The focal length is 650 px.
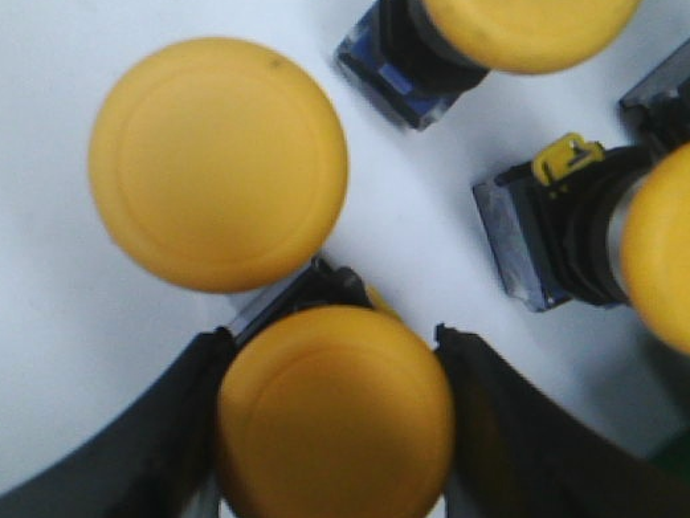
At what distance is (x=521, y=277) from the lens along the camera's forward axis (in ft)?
0.55

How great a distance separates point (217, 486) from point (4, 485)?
9.1 cm

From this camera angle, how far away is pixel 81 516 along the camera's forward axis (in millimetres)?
64

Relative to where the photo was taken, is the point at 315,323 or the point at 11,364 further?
the point at 11,364

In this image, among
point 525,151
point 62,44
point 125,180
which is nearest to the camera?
point 125,180

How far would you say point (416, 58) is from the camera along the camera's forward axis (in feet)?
0.44

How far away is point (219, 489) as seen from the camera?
0.11 metres

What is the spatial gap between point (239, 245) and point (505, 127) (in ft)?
0.35

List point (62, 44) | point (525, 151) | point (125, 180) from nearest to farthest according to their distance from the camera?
point (125, 180) < point (62, 44) < point (525, 151)

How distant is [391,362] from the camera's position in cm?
10.2

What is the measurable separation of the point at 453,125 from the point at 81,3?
100 millimetres

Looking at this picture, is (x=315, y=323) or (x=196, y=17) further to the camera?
(x=196, y=17)

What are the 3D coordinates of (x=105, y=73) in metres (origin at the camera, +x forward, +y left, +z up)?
(0.160, 0.060, 0.046)

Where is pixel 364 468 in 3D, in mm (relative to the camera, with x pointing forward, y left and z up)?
(100, -3, -31)

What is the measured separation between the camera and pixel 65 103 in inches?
6.26

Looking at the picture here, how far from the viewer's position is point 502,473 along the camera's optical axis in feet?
0.29

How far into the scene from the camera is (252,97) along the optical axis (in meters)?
0.09

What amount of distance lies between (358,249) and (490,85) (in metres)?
0.06

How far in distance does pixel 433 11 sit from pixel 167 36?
87 mm

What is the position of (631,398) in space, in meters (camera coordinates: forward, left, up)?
(0.194, -0.083, -0.040)

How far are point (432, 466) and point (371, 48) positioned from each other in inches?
3.61

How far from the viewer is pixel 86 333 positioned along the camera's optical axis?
166 mm

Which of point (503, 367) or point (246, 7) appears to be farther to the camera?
point (246, 7)
